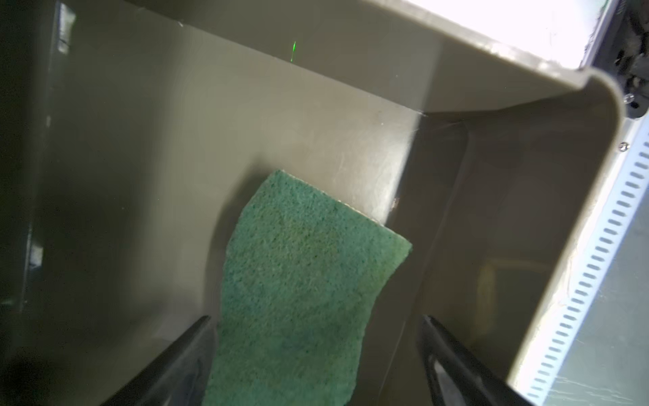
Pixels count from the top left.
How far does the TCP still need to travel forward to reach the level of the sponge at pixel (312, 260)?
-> 0.013m.
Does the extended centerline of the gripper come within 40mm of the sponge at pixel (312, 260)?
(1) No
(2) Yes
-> (2) Yes
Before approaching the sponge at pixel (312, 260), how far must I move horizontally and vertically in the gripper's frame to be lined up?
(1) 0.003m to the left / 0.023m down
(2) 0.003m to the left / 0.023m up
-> (2) 0.003m to the left / 0.023m up
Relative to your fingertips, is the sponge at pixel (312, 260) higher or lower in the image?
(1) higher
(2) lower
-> (1) higher
